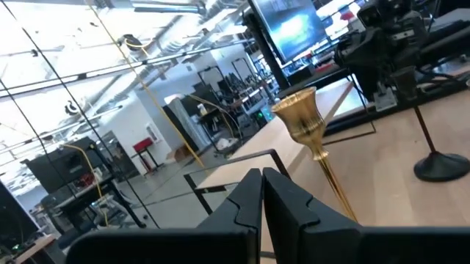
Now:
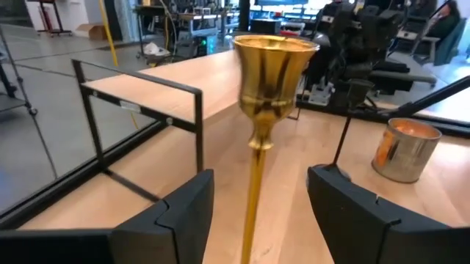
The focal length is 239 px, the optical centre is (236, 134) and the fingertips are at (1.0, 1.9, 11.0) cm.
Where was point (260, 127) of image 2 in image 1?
[312, 145]
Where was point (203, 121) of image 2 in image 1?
[287, 170]
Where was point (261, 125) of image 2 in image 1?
[312, 143]
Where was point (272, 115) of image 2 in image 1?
[315, 135]
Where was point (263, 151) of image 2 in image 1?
[323, 159]
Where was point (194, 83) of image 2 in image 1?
[268, 147]
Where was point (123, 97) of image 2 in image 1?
[225, 182]
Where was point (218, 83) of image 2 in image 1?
[285, 138]
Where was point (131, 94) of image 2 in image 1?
[230, 177]
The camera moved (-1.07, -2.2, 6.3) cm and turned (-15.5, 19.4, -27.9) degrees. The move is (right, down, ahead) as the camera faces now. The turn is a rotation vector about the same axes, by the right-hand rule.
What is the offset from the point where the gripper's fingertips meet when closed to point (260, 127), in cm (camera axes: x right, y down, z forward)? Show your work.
In image 1: (312, 145)
Lens distortion: small
With the camera's turn undone = (312, 145) rotated by (15.5, -19.4, 27.9) degrees = (234, 97)
Shift in y = 97 − 127 = -30 px
Pixels from centre = 97 − 134 = -37 px
Depth = (focal length × move down − pixels from centre × move ahead) ÷ shift = (239 × (-2.2) − (-37) × 6.3) ÷ (-30) = (-525.8 − (-233.1)) ÷ (-30) = -292.7 ÷ (-30) = 9.8 cm
Right of the camera = (x − centre x) × depth ÷ focal length = (260 − 236) × 9.8 ÷ 239 = 1.0 cm
Down from the camera = (y − centre y) × depth ÷ focal length = (127 − 134) × 9.8 ÷ 239 = -0.3 cm
Offset = (right, down, depth) − fingertips = (1.0, -0.3, 9.8) − (1.0, 1.9, 11.0) = (0.0, -2.2, -1.2) cm
Between the fingers? no
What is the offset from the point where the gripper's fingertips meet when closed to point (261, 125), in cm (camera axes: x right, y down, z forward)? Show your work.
In image 1: (312, 143)
Lens distortion: small
With the camera's turn undone = (312, 143) rotated by (15.5, -19.4, 27.9) degrees = (235, 95)
Shift in y = 95 − 125 = -30 px
Pixels from centre = 95 − 134 = -39 px
Depth = (focal length × move down − pixels from centre × move ahead) ÷ shift = (239 × (-2.2) − (-39) × 6.3) ÷ (-30) = (-525.8 − (-245.7)) ÷ (-30) = -280.1 ÷ (-30) = 9.3 cm
Right of the camera = (x − centre x) × depth ÷ focal length = (261 − 236) × 9.3 ÷ 239 = 1.0 cm
Down from the camera = (y − centre y) × depth ÷ focal length = (125 − 134) × 9.3 ÷ 239 = -0.4 cm
Offset = (right, down, depth) − fingertips = (1.0, -0.4, 9.3) − (1.0, 1.9, 11.0) = (0.0, -2.3, -1.7) cm
Between the fingers? no
